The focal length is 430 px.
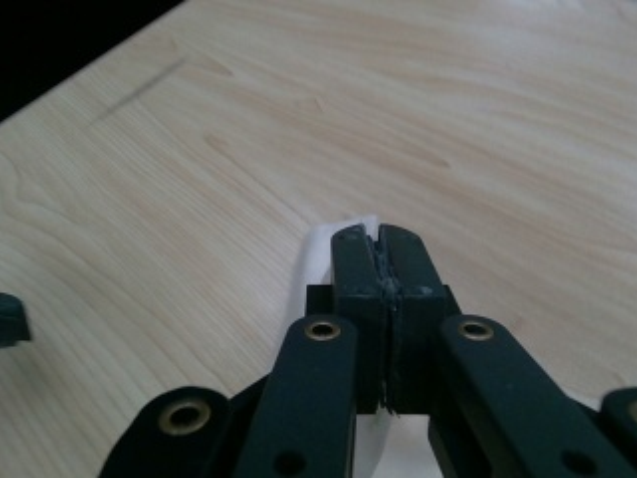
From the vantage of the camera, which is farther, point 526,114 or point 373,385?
point 526,114

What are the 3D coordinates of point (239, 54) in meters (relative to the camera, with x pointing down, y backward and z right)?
(-0.139, -0.328, -0.059)

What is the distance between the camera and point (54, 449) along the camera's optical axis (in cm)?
18.7

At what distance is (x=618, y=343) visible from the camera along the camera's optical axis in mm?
163

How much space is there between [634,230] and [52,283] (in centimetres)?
29.1

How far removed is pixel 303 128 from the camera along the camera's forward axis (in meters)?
0.268

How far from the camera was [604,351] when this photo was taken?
0.532ft

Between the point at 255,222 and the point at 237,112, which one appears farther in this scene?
the point at 237,112

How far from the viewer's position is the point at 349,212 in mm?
225

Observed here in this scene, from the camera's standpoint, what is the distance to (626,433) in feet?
0.172

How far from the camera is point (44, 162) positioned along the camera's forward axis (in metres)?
0.302

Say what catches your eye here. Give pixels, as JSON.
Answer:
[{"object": "sock", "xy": [325, 247]}]

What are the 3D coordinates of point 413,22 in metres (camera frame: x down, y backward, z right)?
(-0.156, -0.307, 0.068)

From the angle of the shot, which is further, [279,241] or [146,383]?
[279,241]

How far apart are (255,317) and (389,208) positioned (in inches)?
3.38

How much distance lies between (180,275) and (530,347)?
0.167 meters

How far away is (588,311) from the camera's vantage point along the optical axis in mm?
172

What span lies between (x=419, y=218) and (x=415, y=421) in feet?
0.315
